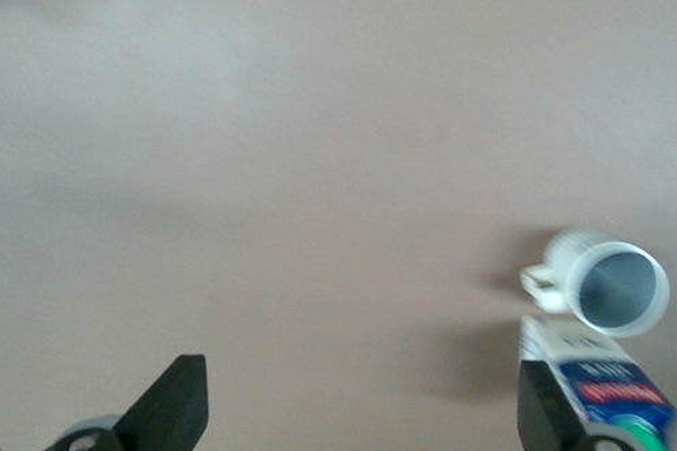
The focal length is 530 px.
[request] Sideways adjustment for the green cap?
1: right 8 inches
2: left 8 inches
[reply] 1: right 8 inches
[request] How much reach is still needed along the approach axis to get level with the red label?
1: 5 inches
2: 9 inches
[reply] 2: 9 inches
[request] In the gripper's frame of reference, is the green cap up or down from the jaws' axis, and how much?
1: down 5 inches
2: up 5 inches
[reply] 1: down 5 inches
[request] The green cap — how far ahead of the fingertips along the approach axis?
1: 8 inches
2: 16 inches
[reply] 1: 8 inches
[request] So is the cup left of the fingers, or right of them?
1: left
2: right
[reply] 2: right
